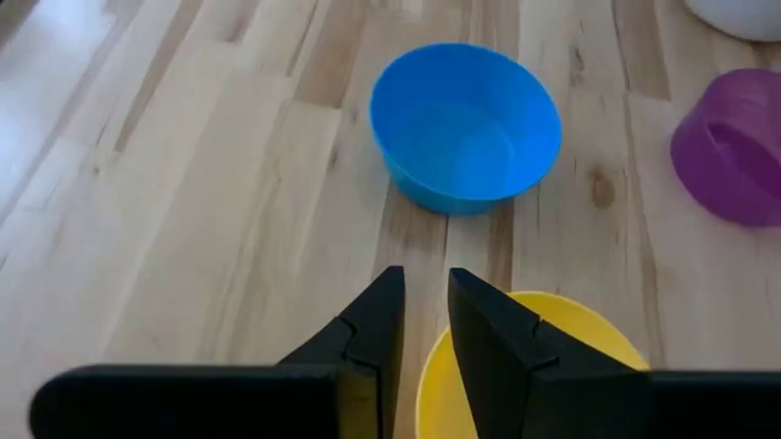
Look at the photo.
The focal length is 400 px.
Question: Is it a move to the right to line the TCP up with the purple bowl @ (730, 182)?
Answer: yes

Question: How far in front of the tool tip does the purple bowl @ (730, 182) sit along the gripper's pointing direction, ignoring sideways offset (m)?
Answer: 0.16 metres

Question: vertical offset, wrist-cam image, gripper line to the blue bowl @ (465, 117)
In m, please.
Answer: up: 0.03 metres

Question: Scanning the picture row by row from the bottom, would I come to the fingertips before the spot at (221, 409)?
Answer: no

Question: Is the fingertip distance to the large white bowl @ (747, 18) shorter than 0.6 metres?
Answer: yes

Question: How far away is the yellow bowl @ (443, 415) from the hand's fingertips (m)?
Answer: 0.14 metres

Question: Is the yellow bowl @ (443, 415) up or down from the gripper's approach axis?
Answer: down

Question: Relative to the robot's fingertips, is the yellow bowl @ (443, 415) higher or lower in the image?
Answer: lower

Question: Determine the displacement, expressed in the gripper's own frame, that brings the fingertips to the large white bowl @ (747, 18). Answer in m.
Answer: right: 0.31 metres; up: 0.11 metres; forward: 0.30 metres

